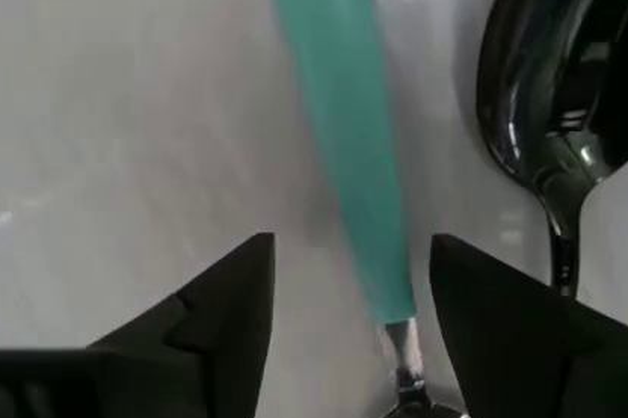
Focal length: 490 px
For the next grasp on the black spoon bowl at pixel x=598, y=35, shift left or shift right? Right
